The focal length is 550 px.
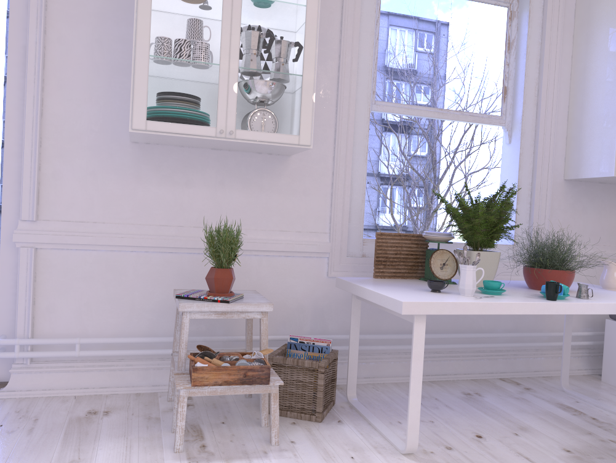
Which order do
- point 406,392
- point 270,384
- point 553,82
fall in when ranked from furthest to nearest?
point 553,82
point 406,392
point 270,384

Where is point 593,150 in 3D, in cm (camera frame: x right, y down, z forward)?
(170, -48, 325)

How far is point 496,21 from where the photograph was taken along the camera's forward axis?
136 inches

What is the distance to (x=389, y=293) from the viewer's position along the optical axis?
2238mm

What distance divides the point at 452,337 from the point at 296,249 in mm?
1077

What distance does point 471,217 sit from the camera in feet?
8.50

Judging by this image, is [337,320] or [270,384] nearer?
[270,384]

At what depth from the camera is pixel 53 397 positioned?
2566 mm

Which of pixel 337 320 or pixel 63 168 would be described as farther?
pixel 337 320

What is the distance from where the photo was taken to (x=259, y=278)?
2920 millimetres

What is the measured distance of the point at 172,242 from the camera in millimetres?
2757

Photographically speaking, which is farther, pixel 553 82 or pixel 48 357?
pixel 553 82

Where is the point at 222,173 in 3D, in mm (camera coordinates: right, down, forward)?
(-445, -301, 2839)

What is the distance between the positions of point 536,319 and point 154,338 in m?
2.33

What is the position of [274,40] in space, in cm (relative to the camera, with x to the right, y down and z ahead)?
(-15, -87, 248)

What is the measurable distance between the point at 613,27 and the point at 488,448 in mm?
2469

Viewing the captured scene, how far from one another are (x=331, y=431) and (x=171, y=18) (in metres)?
1.90

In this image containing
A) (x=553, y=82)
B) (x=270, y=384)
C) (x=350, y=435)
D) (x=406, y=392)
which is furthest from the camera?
(x=553, y=82)

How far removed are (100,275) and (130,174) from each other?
52cm

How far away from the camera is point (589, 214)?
11.6ft

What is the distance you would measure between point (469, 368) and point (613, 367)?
861mm

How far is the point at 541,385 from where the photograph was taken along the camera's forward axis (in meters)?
3.20

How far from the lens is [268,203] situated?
9.57 feet
